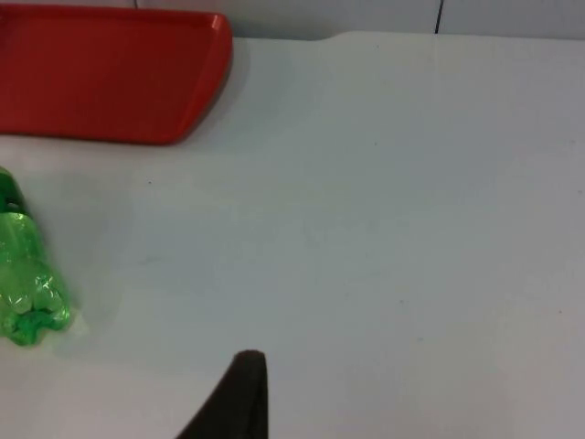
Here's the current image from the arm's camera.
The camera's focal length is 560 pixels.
Input: Compute the depth of the spot at x=371, y=66 in camera coordinates. (in centimetres)
Output: 68.4 cm
Input: Distance of the spot at x=464, y=155 relative to the spot at x=371, y=66 (centimetres)?
Output: 18.3 cm
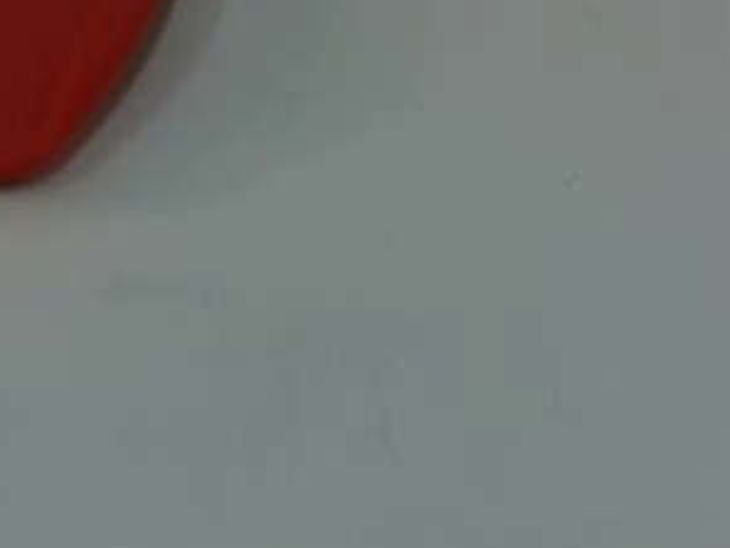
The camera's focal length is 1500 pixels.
Input: Compute the depth of the spot at x=316, y=322 in camera coordinates. (in centimetres)
Output: 54.6 cm
Input: Distance of the spot at x=639, y=388 relative to the spot at x=277, y=238 (centimetres)?
Output: 15.1 cm
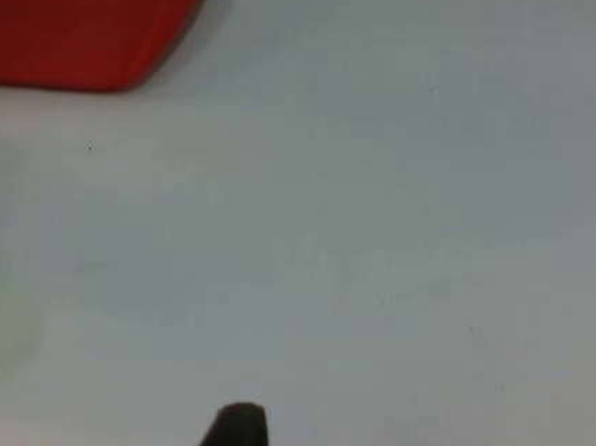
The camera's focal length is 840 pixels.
Input: Compute the depth of the spot at x=379, y=322 in camera coordinates. (in centimetres)
Output: 46.6 cm
Input: Distance of the spot at x=340, y=107 relative to the spot at x=99, y=298 (centimetres)?
Output: 21.3 cm
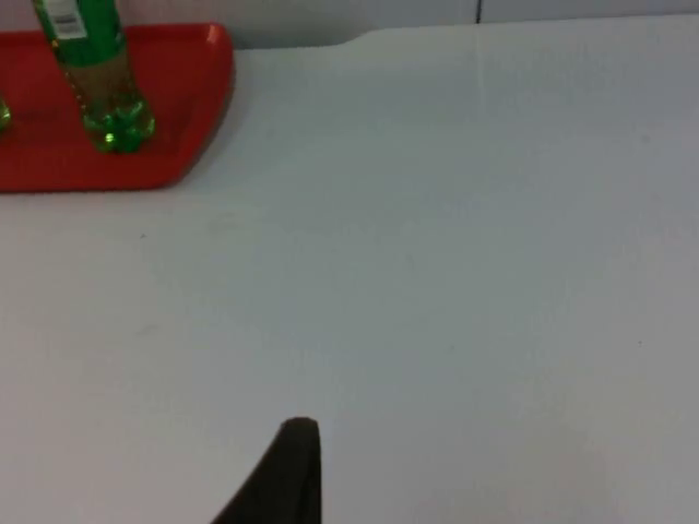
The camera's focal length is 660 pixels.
Input: Compute the depth of the spot at x=659, y=80 in camera coordinates. (in centimetres)
Output: 63.5 cm
Input: Distance of the spot at x=663, y=73 relative to the spot at x=303, y=164 (centimetres)?
Output: 35.6 cm
